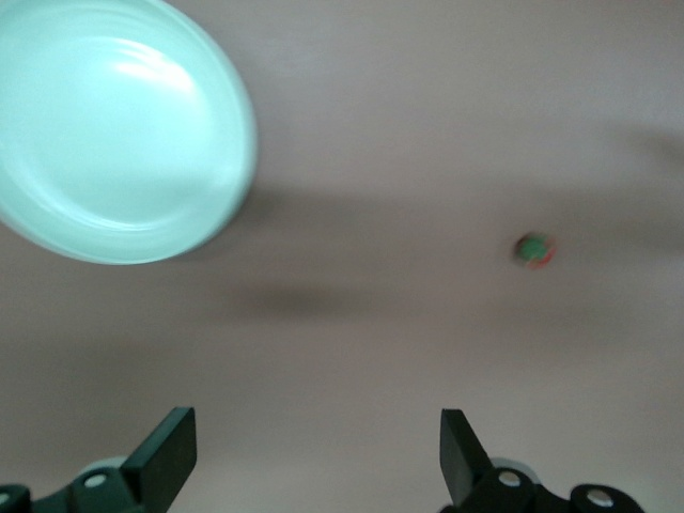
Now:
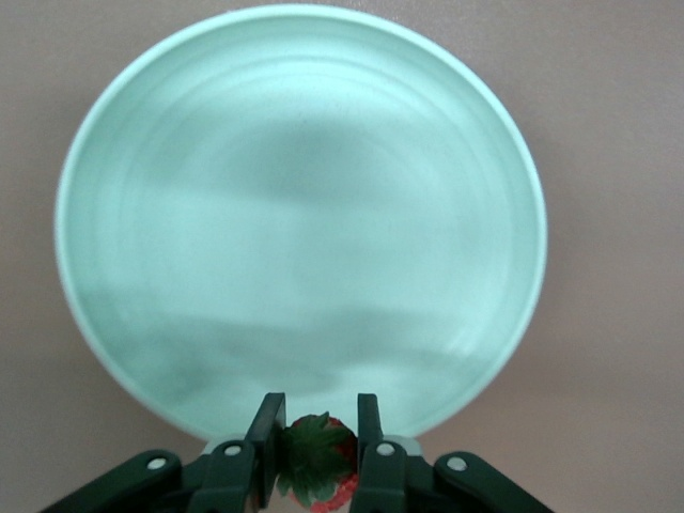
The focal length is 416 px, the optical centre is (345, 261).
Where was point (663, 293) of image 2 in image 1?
[342, 161]
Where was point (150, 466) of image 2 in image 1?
on the gripper
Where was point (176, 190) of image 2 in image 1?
[20, 90]
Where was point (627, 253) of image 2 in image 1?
[313, 135]
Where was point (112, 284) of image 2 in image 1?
out of view
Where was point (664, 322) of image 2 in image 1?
[348, 181]
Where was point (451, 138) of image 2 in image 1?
[183, 60]
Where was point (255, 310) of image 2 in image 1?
[81, 172]
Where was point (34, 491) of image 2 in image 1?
out of view
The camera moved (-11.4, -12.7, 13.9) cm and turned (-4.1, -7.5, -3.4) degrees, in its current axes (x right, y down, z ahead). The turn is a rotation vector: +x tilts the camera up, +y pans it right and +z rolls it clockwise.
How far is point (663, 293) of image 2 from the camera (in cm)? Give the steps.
Same point in image 1: (342, 161)
Lens distortion: small
Without the rotation = (342, 161) rotated by (4.1, 7.5, 3.4) degrees = (404, 129)
Disparity in x = 404 - 663 = -259 px
Pixels from centre = 404 - 345 = 59 px
Depth = (focal length · move right - pixels from centre · move ahead) / disparity = (416 · (-11.4) - 59 · 13.9) / (-259) = (-4742.4 - 820.1) / (-259) = -5562.5 / (-259) = 21.5 cm
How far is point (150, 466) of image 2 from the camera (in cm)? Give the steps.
Same point in image 1: it moves with the camera, so can't triangulate
Depth ≈ 10.7 cm
